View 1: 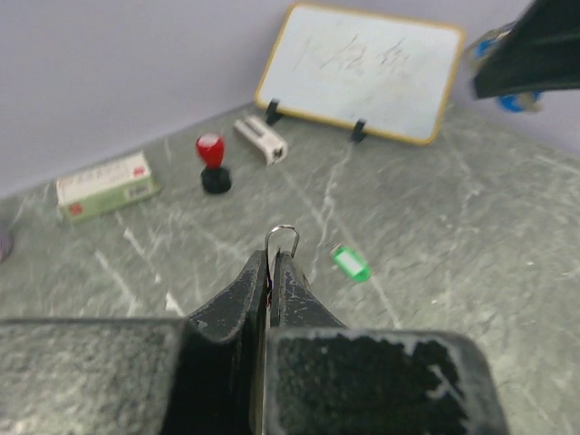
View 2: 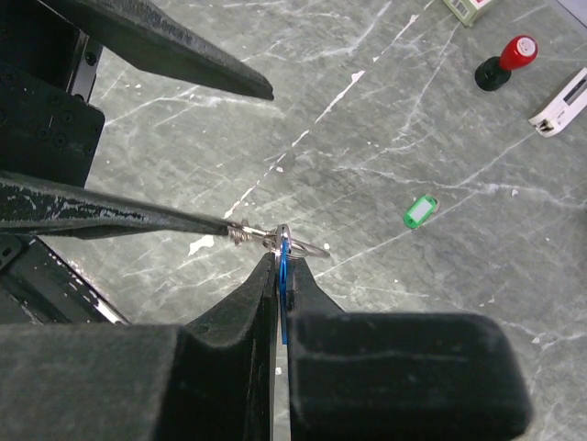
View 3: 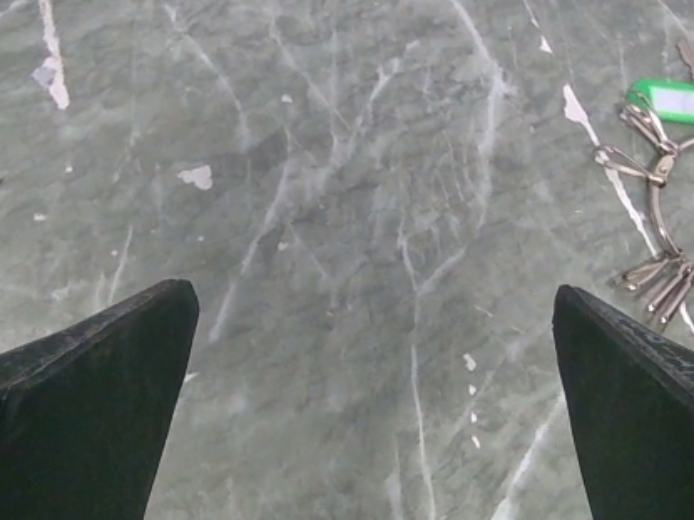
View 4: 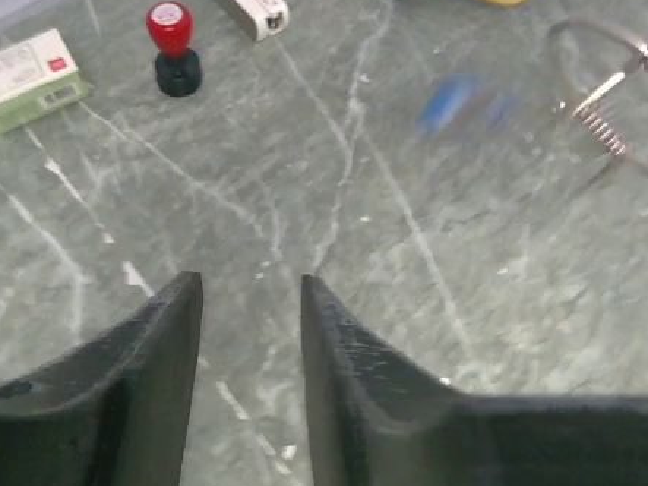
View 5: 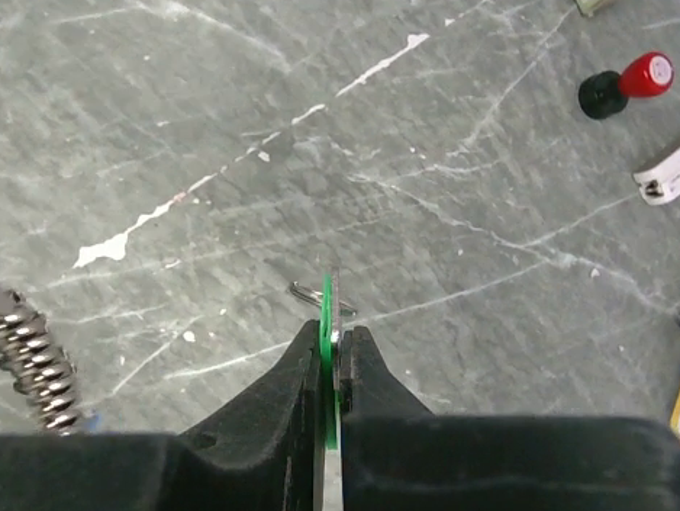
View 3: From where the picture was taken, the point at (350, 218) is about 10.9 inches away.
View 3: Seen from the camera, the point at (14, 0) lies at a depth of 11.7 inches.
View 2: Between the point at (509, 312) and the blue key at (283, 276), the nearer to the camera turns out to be the blue key at (283, 276).
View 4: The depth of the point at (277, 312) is 16.0 inches.
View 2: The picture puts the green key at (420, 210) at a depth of 18.2 inches.
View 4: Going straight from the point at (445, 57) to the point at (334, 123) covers 5.1 inches.
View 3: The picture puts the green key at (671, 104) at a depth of 12.1 inches.
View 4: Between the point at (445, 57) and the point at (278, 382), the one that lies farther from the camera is the point at (445, 57).
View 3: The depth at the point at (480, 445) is 10.0 inches.
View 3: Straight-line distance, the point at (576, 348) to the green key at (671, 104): 9.2 inches.
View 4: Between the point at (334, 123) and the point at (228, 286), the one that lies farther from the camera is the point at (334, 123).
